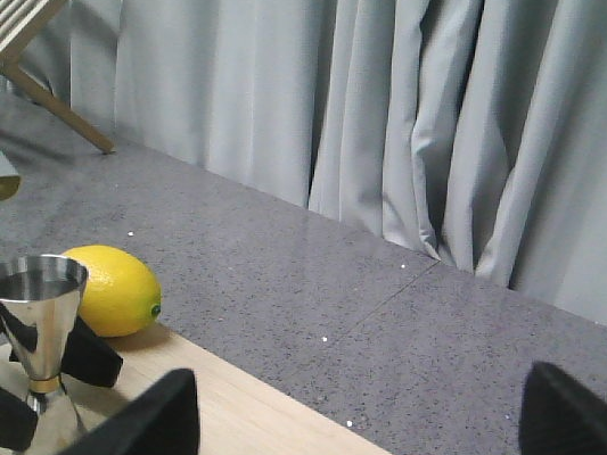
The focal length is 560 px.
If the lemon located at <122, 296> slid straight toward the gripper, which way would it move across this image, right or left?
right

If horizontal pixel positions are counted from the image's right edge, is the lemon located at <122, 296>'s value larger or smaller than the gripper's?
larger

